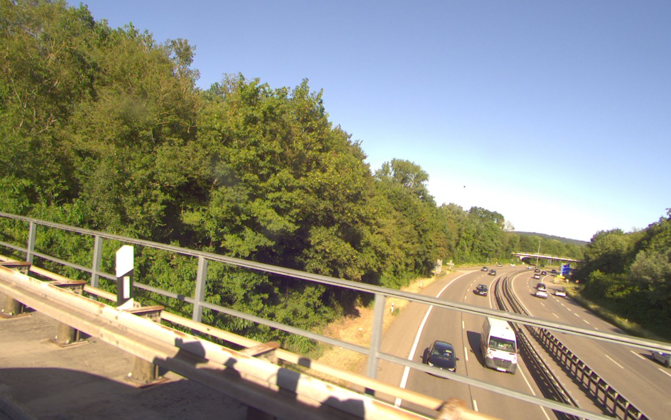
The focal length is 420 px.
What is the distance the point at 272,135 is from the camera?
21.5m

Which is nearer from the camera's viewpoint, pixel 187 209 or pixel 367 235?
pixel 187 209

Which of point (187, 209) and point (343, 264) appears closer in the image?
point (187, 209)

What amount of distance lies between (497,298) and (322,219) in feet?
180

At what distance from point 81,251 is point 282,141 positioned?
10992mm

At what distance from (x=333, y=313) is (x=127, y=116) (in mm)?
21168

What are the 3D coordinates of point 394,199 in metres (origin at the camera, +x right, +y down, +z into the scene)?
(10.29, -1.67, 74.67)

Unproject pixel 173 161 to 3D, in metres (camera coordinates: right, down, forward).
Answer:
(-6.67, -1.89, 17.29)

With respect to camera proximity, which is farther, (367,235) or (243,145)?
(367,235)

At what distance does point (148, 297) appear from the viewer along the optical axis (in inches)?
555

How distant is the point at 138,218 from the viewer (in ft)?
49.4

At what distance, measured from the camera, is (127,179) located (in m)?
16.1

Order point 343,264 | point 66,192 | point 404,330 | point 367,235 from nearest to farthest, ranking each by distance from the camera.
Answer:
point 66,192, point 343,264, point 367,235, point 404,330

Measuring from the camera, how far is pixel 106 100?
17.0 metres

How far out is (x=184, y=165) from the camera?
17401 mm

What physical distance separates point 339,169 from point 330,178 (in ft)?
15.7

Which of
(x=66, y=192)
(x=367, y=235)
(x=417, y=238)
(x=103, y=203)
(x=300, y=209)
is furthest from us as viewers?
(x=417, y=238)

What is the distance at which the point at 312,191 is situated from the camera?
91.6ft

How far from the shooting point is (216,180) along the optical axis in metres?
21.5

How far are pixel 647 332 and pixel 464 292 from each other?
27.8m

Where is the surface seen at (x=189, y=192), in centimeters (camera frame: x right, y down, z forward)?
(-783, -90, 2253)

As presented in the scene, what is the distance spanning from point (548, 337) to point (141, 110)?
3658 centimetres

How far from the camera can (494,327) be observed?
1202 inches
